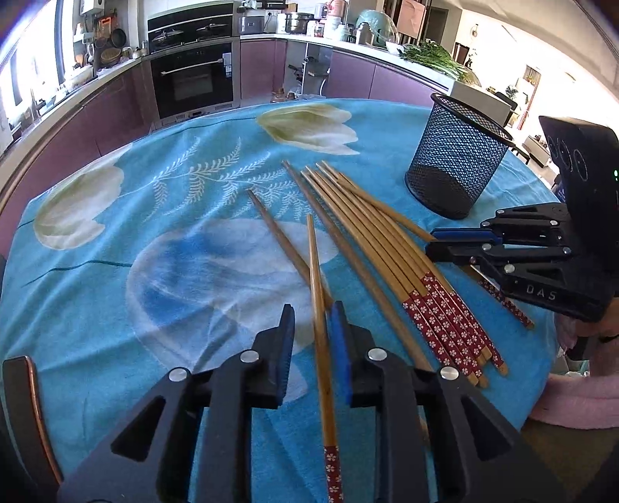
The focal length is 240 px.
(1) What distance is the single chopstick at <319, 321> from the camera at (inches)? Roughly is fine. Tell me briefly.
Solution: 5 inches or so.
(2) Point <329, 167> and point <258, 98>: how much farther off is the second one (inches)? Roughly is fine. Tell me briefly.
Solution: Point <258, 98> sits 70 inches further back.
(3) Point <425, 260> — depth (inches)? Roughly is fine. Tell me briefly.
Solution: Maybe 6 inches.
(4) Estimate the distance that separates point <329, 167> and the single chopstick at <319, 321>. I need it in inches. Roughly is fine. Tell me briefly.
Solution: I'd say 6 inches.
(5) From the camera, how far is point <284, 434> (inches)? Roughly is fine. Tell me briefly.
Solution: Approximately 4 inches.
(6) Estimate the camera's range to point <369, 361>. I need it in inches. Roughly is fine. Tell me briefly.
Solution: About 3 inches from the camera.
